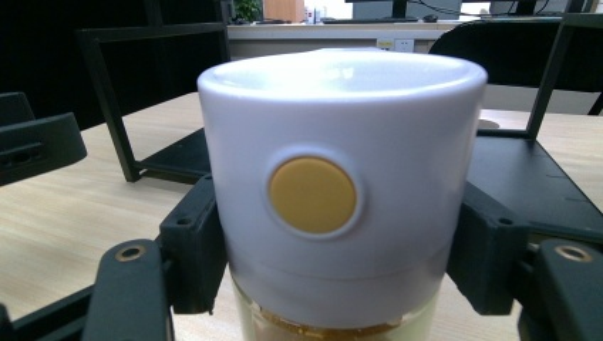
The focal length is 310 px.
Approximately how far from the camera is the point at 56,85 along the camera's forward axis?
1154 mm

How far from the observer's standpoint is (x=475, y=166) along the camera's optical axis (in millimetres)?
323

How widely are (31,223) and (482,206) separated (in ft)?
1.162

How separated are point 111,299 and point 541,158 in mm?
412

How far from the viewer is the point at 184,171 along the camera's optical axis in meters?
0.332

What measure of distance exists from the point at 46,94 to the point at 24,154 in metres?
1.245

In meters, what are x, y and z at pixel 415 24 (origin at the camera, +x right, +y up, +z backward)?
(0.534, 0.679, -1.436)

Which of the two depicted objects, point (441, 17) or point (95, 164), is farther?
point (441, 17)

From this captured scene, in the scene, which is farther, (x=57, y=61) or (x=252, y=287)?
(x=57, y=61)

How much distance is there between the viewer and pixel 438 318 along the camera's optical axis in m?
0.176

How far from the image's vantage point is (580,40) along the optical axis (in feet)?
2.358

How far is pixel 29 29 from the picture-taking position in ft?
3.450

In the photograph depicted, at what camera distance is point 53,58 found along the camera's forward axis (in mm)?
1128

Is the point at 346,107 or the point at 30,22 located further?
the point at 30,22

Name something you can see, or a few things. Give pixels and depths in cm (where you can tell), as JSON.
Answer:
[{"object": "yellow button", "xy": [313, 195]}, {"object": "lid", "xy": [342, 262], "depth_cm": 6.5}]

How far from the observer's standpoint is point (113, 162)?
0.387 m

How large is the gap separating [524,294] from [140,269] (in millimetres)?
84

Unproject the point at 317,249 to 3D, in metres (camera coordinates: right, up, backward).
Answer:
(0.003, -0.016, -0.064)
